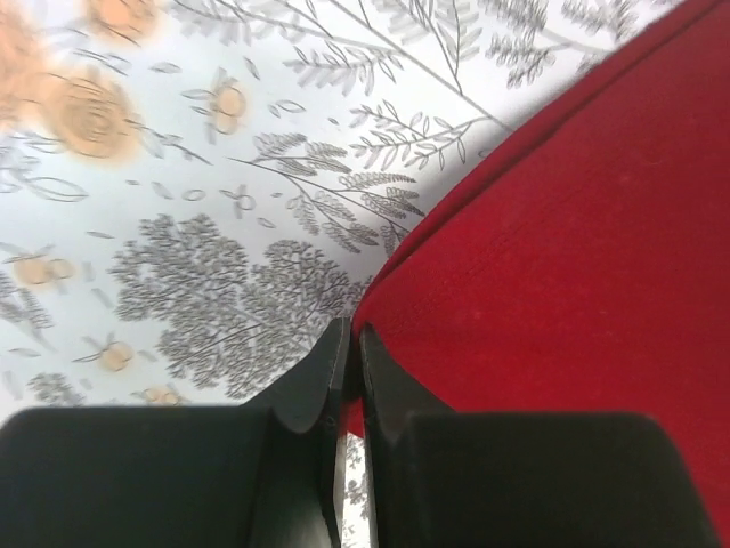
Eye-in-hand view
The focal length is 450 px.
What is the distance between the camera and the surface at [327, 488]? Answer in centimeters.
Its depth is about 8.9 cm.

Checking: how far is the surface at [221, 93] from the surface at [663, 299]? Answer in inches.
Looks like 8.0 in.

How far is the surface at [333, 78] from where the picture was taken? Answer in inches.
Depth: 6.3 in.

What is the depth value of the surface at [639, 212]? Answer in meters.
Looks like 0.181 m.

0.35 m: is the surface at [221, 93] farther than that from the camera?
no

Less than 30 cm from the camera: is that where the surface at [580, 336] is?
yes

